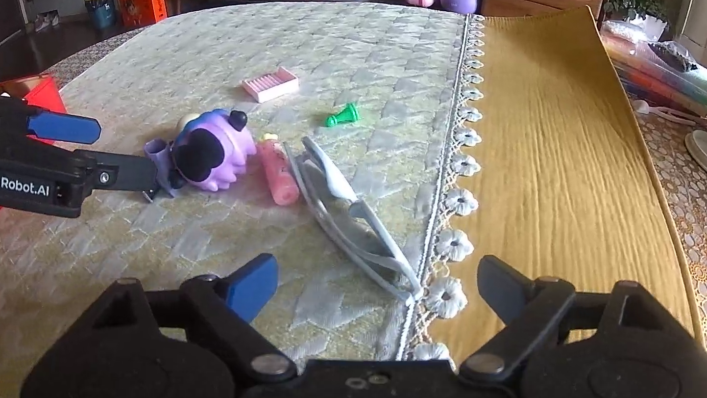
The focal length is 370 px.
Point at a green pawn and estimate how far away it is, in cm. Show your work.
Pixel: (344, 115)
Opposite edges: (326, 117), (358, 111)
Size in pixels = sqrt((358 - 326)^2 + (117 - 111)^2) = 33 px
Actual size: about 2.5 cm
Depth = focal length * actual size / size in pixels = 370 * 2.5 / 33 = 28.0 cm
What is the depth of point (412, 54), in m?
0.39
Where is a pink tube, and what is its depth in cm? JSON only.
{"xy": [280, 173], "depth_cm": 21.6}
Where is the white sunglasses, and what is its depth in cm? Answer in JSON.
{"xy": [338, 207], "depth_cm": 21.0}
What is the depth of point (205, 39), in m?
0.43
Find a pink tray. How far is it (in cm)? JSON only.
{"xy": [270, 83], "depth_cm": 32.6}
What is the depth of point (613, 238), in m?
0.20
